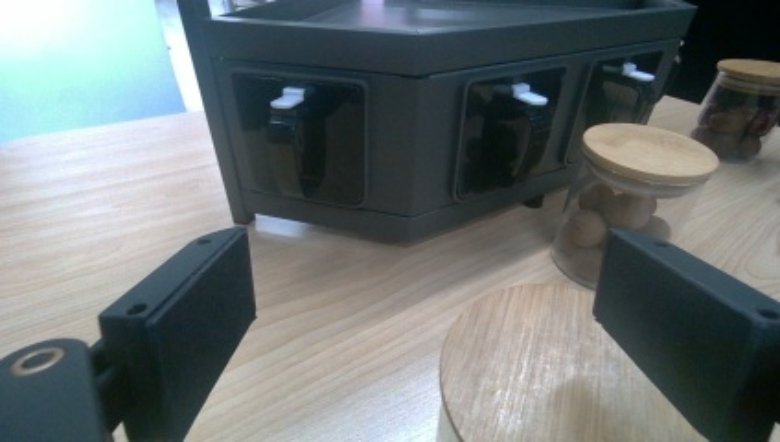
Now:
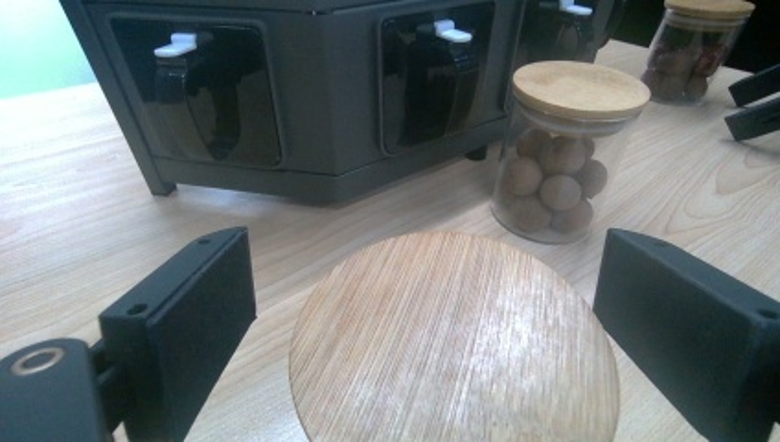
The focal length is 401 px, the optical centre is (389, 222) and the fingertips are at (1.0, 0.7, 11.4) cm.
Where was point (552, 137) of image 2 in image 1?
[616, 193]
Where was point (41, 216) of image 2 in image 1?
[138, 236]
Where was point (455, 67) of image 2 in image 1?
[530, 125]
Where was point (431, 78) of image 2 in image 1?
[503, 132]
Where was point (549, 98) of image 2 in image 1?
[620, 160]
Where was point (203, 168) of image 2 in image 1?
[288, 203]
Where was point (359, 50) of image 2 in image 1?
[445, 108]
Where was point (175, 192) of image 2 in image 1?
[254, 221]
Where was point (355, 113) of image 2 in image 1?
[435, 162]
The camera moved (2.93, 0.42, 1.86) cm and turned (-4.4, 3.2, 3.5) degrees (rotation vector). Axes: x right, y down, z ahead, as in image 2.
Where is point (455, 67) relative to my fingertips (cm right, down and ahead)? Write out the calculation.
Match in image 1: (530, 125)
Lens distortion: small
Without the rotation = (530, 125) rotated by (4.4, -3.2, -3.5) degrees = (501, 86)
Parallax in x = 501 − 455 = 46 px
Pixels from centre = 501 − 389 = 112 px
Depth = (focal length × move right − pixels from centre × move ahead) ÷ parallax = (401 × 2.93 − 112 × 1.86) ÷ 46 = (1174.93 − 208.32) ÷ 46 = 966.61 ÷ 46 = 21.0 cm
Right of the camera = (x − centre x) × depth ÷ focal length = (455 − 389) × 21.0 ÷ 401 = 3.5 cm
Down from the camera = (y − centre y) × depth ÷ focal length = (67 − 222) × 21.0 ÷ 401 = -8.1 cm
From the fingertips = (right, down, depth) − fingertips = (3.5, -8.1, 21.0) − (1.0, 0.7, 11.4) = (2.5, -8.8, 9.6) cm
Between the fingers? no
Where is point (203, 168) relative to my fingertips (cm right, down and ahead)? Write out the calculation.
Match in image 1: (288, 203)
Lens distortion: small
Without the rotation = (288, 203) rotated by (4.4, -3.2, -3.5) degrees = (261, 178)
Parallax in x = 261 − 203 = 58 px
Pixels from centre = 261 − 389 = -128 px
Depth = (focal length × move right − pixels from centre × move ahead) ÷ parallax = (401 × 2.93 − (-128) × 1.86) ÷ 58 = (1174.93 − (-238.08)) ÷ 58 = 1413.01 ÷ 58 = 24.4 cm
Right of the camera = (x − centre x) × depth ÷ focal length = (203 − 389) × 24.4 ÷ 401 = -11.3 cm
Down from the camera = (y − centre y) × depth ÷ focal length = (168 − 222) × 24.4 ÷ 401 = -3.3 cm
From the fingertips = (right, down, depth) − fingertips = (-11.3, -3.3, 24.4) − (1.0, 0.7, 11.4) = (-12.3, -4.0, 13.0) cm
Between the fingers? no
